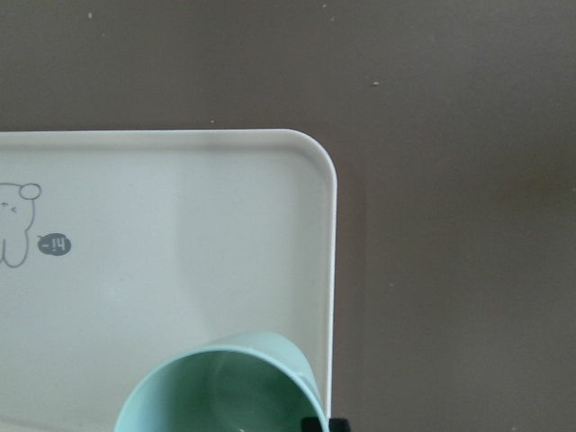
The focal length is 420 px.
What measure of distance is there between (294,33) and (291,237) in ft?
0.430

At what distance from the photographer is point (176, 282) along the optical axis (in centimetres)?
27.8

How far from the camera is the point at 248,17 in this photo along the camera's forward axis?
27.6 centimetres

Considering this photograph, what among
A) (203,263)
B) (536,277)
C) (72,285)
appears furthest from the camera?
(72,285)

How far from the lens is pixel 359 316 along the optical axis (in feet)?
0.823

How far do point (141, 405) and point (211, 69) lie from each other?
0.677ft

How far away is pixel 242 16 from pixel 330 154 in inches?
4.39

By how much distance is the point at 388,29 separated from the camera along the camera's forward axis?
255mm

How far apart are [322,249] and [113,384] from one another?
0.566 feet

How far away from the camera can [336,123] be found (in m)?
0.259

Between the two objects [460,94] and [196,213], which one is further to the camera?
[196,213]

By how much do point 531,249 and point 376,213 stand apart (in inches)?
3.41

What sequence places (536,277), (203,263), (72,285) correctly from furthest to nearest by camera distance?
(72,285) → (203,263) → (536,277)

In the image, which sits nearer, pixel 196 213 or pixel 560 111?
pixel 560 111

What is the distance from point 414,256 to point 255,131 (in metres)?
0.125

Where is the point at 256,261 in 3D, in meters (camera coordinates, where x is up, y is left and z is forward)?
(-0.030, 0.021, 0.266)

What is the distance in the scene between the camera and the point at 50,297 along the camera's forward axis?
0.300m

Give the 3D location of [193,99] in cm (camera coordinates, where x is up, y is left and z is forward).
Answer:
(7.8, 6.5, 28.2)

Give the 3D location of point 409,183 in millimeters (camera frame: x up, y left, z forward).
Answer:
(19, -72, 248)

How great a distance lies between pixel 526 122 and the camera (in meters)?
0.235

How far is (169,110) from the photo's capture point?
0.939 feet

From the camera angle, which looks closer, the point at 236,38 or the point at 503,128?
the point at 503,128

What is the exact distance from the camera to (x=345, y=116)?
258 millimetres
